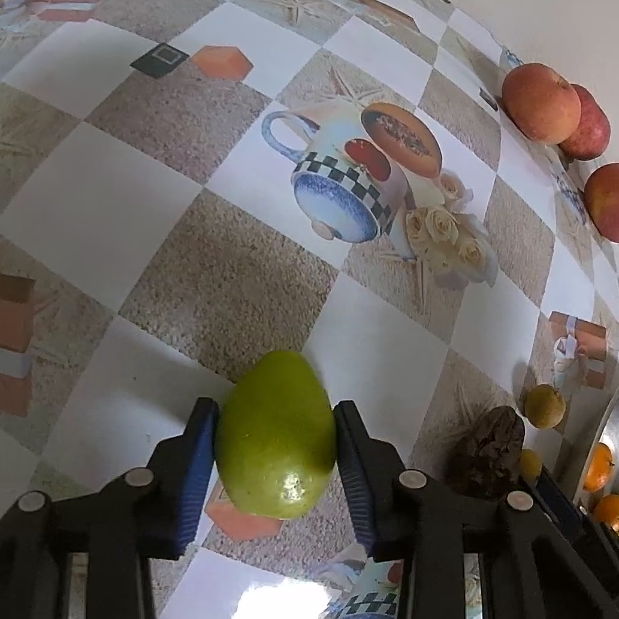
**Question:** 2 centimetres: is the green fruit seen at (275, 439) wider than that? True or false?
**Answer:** True

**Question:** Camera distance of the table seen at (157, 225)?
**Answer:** 13.3 centimetres

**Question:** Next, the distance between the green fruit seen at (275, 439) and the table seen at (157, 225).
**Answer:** 8.8 centimetres

